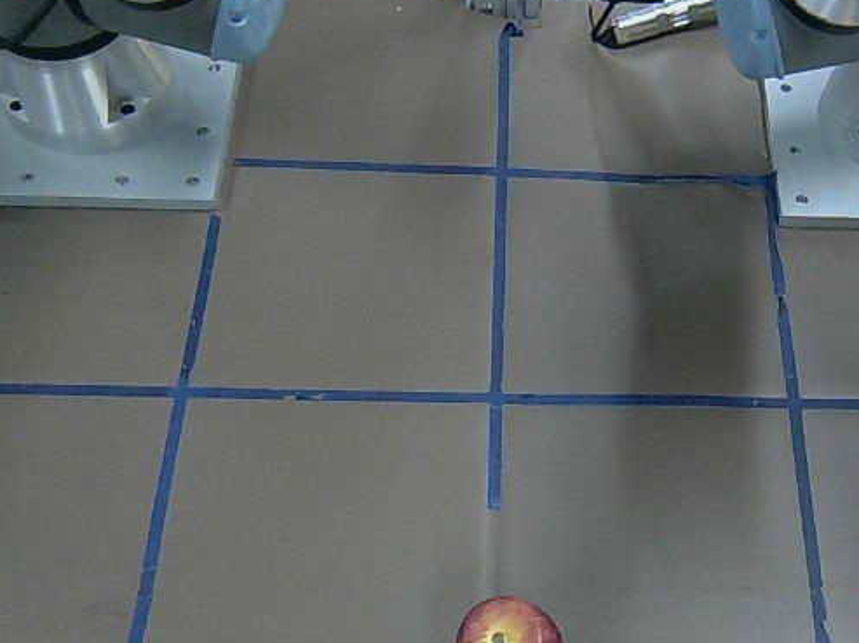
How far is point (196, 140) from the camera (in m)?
1.084
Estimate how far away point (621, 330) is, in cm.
101.4
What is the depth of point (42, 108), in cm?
103.6
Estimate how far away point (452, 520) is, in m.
0.914
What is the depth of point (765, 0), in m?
0.901
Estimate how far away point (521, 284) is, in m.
1.030
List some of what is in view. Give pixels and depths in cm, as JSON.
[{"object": "silver cylindrical connector", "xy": [687, 9], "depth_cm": 117.4}]
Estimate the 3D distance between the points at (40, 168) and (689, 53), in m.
0.600
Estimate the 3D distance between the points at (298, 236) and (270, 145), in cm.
11.5
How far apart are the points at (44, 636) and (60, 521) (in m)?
0.092
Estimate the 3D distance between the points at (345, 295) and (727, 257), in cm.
32.8
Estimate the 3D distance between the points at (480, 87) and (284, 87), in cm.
18.3
